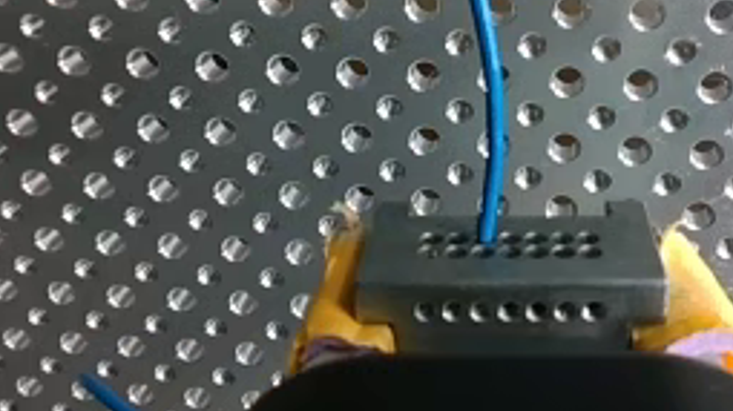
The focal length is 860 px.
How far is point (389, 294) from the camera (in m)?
0.11
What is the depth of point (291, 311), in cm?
27.9
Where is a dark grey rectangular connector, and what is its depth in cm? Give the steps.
Location: (553, 291)
Edges: (357, 277), (662, 277)
Size in the image = 662 − 357 = 305 px
Actual size ≈ 4.0 cm
Depth = focal length × actual size ÷ size in the image = 860 × 4.0 ÷ 305 = 11.3 cm
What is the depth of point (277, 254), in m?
0.27
